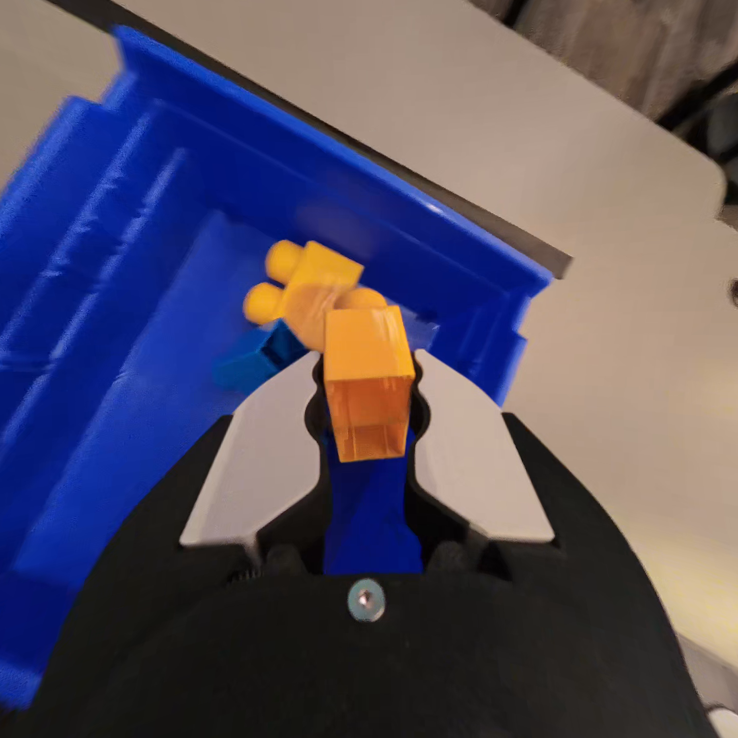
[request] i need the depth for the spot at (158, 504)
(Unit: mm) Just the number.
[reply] 69
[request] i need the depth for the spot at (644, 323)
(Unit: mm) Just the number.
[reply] 287
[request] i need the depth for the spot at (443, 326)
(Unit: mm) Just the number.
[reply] 241
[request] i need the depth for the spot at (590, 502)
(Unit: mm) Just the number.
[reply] 69
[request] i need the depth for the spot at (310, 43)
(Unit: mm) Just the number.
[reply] 253
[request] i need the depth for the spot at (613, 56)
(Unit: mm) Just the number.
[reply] 1183
